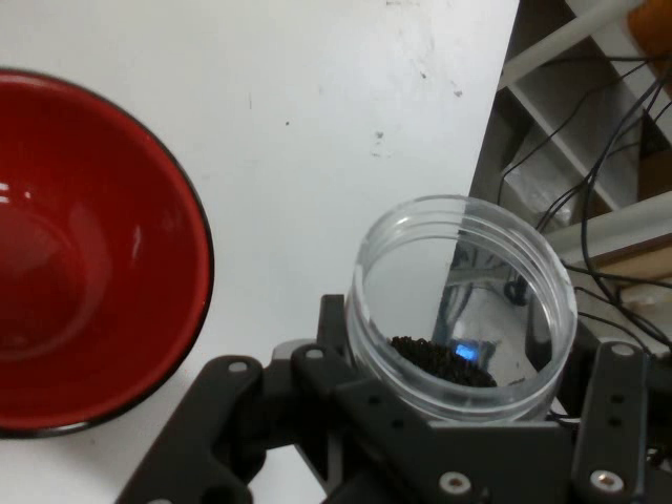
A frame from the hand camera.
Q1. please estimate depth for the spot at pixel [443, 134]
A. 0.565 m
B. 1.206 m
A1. A

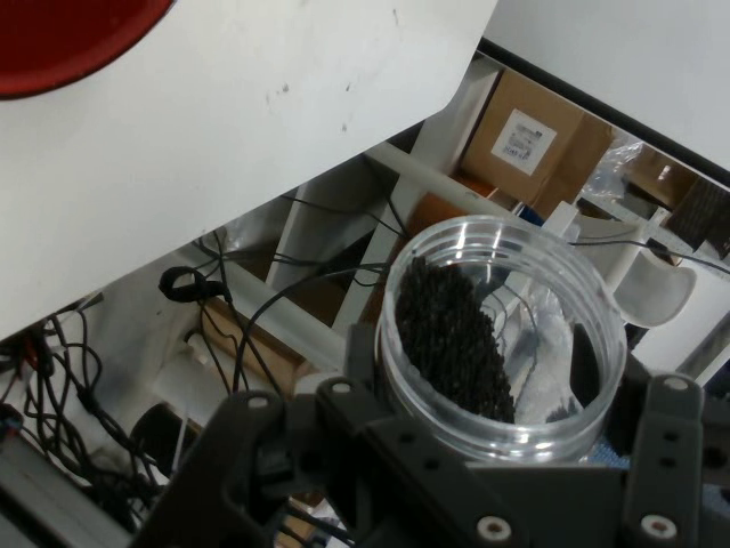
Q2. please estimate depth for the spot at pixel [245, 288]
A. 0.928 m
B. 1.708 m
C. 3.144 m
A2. A

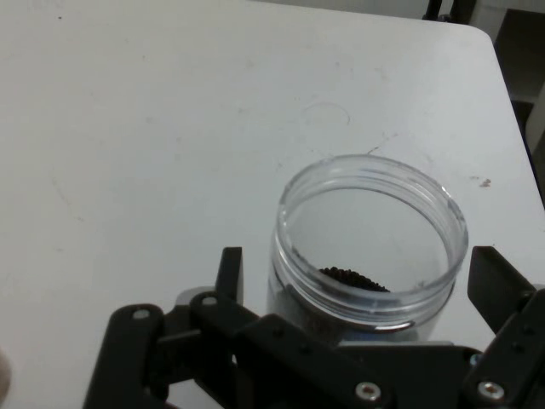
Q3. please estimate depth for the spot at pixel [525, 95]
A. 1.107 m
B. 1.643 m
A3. A

